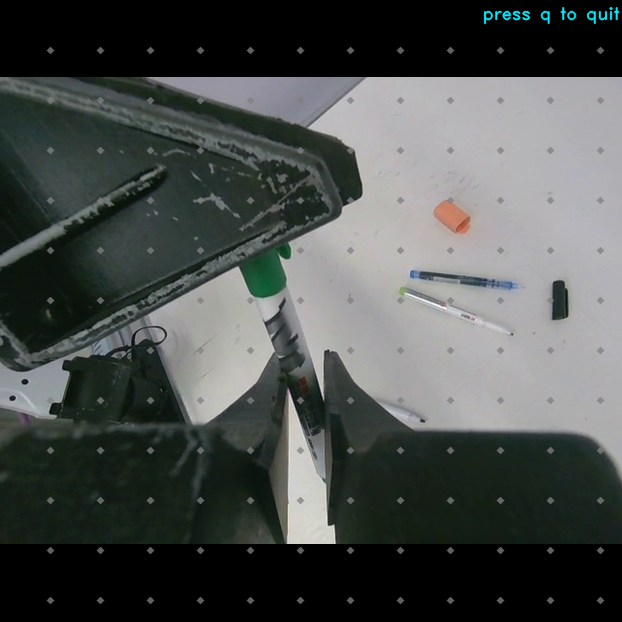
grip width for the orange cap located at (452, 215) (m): 0.03
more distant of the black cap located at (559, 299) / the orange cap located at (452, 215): orange cap
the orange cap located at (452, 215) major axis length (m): 0.05
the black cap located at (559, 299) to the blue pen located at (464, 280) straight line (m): 0.09
